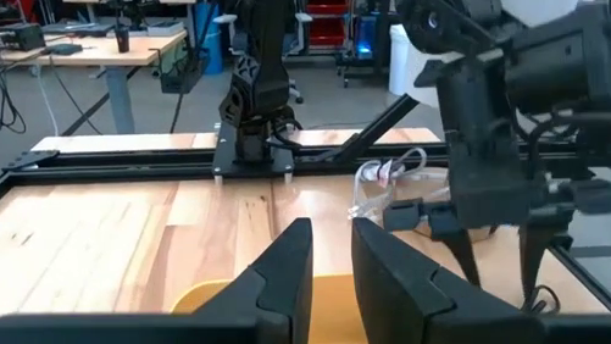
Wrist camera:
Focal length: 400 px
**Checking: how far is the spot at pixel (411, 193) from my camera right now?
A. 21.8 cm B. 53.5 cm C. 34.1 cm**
B

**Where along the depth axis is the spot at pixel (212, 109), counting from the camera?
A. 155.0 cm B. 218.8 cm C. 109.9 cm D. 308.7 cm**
D

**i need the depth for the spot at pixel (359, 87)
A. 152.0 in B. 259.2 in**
A

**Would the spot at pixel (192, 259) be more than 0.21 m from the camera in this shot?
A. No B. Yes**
B

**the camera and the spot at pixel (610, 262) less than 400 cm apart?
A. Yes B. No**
A

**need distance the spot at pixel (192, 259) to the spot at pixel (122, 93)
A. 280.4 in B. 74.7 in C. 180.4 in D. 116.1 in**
B

